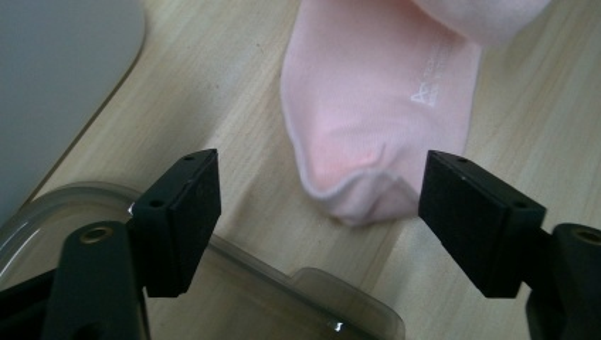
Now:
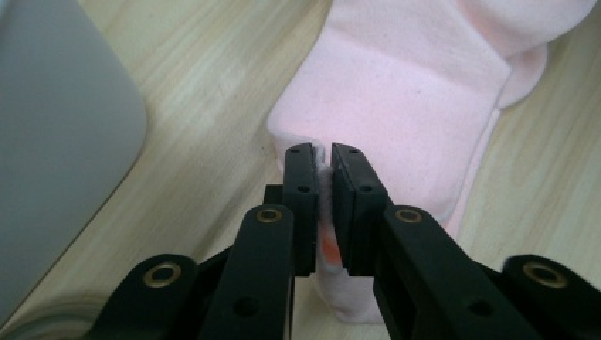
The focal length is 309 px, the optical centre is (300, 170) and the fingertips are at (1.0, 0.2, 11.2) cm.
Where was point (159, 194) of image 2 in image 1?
[160, 90]
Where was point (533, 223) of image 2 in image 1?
[532, 101]
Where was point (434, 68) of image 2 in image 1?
out of view
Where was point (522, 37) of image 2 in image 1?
out of view
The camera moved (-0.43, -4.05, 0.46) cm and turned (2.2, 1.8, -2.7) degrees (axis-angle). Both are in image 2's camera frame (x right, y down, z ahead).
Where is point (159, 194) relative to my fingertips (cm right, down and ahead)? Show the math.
Same point in image 1: (160, 90)
Lens distortion: small
Without the rotation = (160, 90) rotated by (-2.2, -1.8, 2.7) degrees = (153, 95)
Parallax in y = 95 - 194 = -99 px
Pixels from centre = 95 - 170 = -75 px
Depth = (focal length × move down - pixels from centre × move ahead) / parallax = (309 × (-4.05) - (-75) × 0.46) / (-99) = (-1251.45 - (-34.5)) / (-99) = -1216.95 / (-99) = 12.3 cm
Right of the camera = (x - centre x) × depth / focal length = (159 - 300) × 12.3 / 309 = -5.6 cm
Down from the camera = (y - centre y) × depth / focal length = (194 - 170) × 12.3 / 309 = 1.0 cm
Offset = (right, down, depth) - fingertips = (-5.6, 1.0, 12.3) - (1.0, 0.2, 11.2) = (-6.6, 0.8, 1.1) cm
If I closed now, would that point be between the fingertips? no
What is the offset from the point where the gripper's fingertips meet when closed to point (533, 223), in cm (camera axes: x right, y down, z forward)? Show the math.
Same point in image 1: (532, 101)
Lens distortion: small
Without the rotation = (532, 101) rotated by (-2.2, -1.8, 2.7) degrees = (518, 125)
Parallax in y = 125 - 223 = -98 px
Pixels from centre = 125 - 170 = -45 px
Depth = (focal length × move down - pixels from centre × move ahead) / parallax = (309 × (-4.05) - (-45) × 0.46) / (-98) = (-1251.45 - (-20.7)) / (-98) = -1230.75 / (-98) = 12.6 cm
Right of the camera = (x - centre x) × depth / focal length = (533 - 300) × 12.6 / 309 = 9.5 cm
Down from the camera = (y - centre y) × depth / focal length = (223 - 170) × 12.6 / 309 = 2.2 cm
Offset = (right, down, depth) - fingertips = (9.5, 2.2, 12.6) - (1.0, 0.2, 11.2) = (8.5, 2.0, 1.4) cm
If I closed now, would that point be between the fingertips? no
